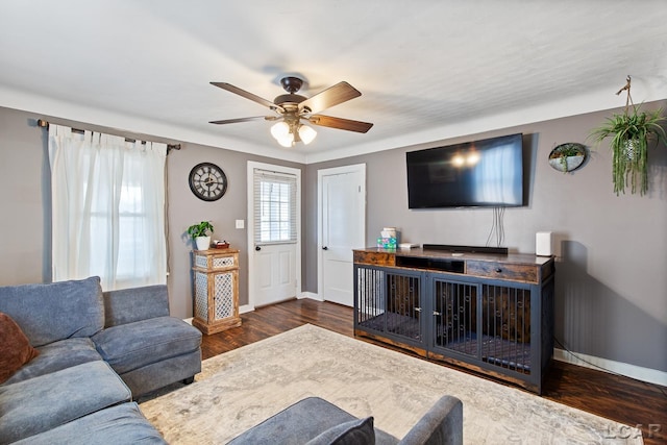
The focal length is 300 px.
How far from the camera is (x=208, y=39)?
1.84 metres

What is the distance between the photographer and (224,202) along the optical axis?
4160 mm

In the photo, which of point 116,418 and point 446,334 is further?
point 446,334

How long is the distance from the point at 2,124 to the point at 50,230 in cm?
98

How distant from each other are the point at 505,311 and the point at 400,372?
1.27m

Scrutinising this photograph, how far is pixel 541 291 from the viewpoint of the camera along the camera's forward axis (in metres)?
2.37

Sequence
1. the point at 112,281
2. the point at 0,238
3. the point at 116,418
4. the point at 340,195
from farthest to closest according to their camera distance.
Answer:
the point at 340,195, the point at 112,281, the point at 0,238, the point at 116,418

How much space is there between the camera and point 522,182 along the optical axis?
3010 millimetres

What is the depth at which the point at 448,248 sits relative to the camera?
3.54m

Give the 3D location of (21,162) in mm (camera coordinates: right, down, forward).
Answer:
(-2790, -540, 2707)

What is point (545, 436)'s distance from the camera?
1.87 metres

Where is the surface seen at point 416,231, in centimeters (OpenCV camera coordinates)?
(107, 12, 391)

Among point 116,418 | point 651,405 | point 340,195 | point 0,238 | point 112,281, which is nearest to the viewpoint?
point 116,418

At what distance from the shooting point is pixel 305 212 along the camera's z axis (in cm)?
519

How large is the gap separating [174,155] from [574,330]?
182 inches

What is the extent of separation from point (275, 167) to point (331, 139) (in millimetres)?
1105

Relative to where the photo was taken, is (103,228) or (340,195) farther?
(340,195)

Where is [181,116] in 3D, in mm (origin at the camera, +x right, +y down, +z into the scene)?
(-1634, -1145, 3264)

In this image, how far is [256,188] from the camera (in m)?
4.52

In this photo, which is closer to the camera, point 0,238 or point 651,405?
point 651,405

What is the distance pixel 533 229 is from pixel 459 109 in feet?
4.63

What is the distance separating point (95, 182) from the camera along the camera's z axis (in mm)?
3027

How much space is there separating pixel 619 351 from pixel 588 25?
8.55 feet
